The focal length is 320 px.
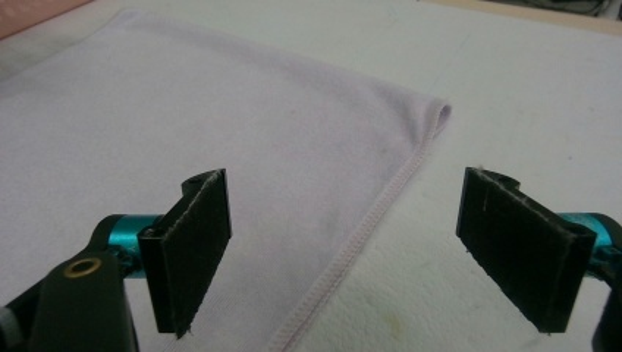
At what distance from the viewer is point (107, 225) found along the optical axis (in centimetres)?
7.9

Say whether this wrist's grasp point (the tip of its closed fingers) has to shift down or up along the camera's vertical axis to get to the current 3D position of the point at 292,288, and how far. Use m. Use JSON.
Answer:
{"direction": "down", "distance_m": 0.047}

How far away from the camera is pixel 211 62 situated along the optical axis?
0.965 feet

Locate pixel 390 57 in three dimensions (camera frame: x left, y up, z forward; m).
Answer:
(-0.068, 0.100, 0.271)

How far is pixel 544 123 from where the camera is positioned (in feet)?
0.675

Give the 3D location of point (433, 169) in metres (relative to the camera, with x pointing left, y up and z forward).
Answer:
(-0.073, 0.004, 0.190)

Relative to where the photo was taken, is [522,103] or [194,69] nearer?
[522,103]

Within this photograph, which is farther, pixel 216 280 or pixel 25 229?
pixel 25 229

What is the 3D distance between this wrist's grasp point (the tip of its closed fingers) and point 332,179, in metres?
0.080

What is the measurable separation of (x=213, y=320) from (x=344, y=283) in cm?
6.2

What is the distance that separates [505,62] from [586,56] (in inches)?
2.37

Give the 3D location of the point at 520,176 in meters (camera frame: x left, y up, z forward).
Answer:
(-0.119, -0.001, 0.181)

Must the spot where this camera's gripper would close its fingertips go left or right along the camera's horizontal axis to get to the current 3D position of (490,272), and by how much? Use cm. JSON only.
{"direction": "right", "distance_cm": 3.9}

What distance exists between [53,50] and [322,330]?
405 mm

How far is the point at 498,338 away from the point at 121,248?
0.143 meters

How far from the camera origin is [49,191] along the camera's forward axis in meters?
0.208

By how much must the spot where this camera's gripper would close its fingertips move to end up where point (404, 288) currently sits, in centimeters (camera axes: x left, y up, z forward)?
(-3.4, -4.6, 3.5)

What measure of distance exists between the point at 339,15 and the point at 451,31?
11.3 centimetres

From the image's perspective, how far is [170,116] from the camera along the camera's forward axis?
9.71 inches

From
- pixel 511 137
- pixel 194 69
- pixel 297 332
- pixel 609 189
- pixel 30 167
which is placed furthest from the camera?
pixel 194 69

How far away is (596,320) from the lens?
13.2cm

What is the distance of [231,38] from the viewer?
0.320 m

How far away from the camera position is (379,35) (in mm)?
297

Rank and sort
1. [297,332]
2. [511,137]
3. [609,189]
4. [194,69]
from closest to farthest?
[297,332], [609,189], [511,137], [194,69]

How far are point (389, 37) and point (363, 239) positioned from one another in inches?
8.31

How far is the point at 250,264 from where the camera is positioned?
0.530 feet

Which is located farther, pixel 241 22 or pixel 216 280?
pixel 241 22
